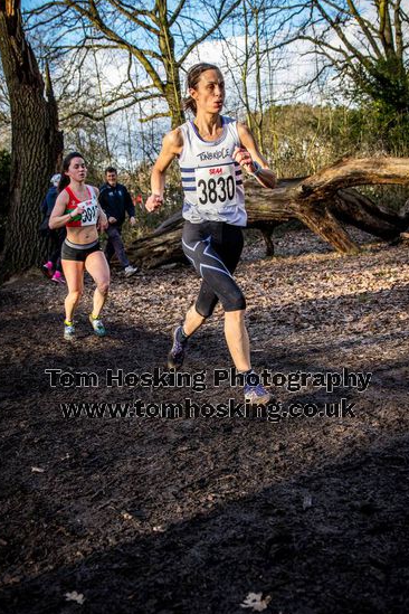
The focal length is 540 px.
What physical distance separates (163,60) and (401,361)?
16.4 meters

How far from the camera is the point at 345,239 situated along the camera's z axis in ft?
35.0

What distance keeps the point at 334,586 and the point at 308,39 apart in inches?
833

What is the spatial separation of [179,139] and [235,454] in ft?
7.53

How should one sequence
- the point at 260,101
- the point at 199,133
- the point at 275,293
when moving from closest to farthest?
1. the point at 199,133
2. the point at 275,293
3. the point at 260,101

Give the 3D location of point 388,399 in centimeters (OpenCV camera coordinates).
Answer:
(128, 64, 374)

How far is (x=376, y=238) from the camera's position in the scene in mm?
12964

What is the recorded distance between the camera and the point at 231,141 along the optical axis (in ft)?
12.8

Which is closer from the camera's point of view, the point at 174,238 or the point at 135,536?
the point at 135,536

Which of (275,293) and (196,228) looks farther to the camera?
(275,293)

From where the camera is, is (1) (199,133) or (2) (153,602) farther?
(1) (199,133)

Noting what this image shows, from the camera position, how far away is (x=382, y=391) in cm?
392

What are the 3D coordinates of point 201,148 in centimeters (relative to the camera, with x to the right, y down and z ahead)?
(-2, -115, 393)

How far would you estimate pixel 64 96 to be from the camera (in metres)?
19.5

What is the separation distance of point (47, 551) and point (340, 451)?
5.27 ft

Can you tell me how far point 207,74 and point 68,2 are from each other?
1782 centimetres

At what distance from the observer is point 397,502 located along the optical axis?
7.83 feet

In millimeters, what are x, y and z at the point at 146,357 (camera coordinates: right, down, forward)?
(-596, 521, 5605)

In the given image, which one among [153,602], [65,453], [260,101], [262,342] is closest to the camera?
[153,602]

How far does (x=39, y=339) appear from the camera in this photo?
6.71m

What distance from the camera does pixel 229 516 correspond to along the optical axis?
2.38 meters

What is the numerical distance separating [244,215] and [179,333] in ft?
3.88

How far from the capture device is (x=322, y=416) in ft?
11.7
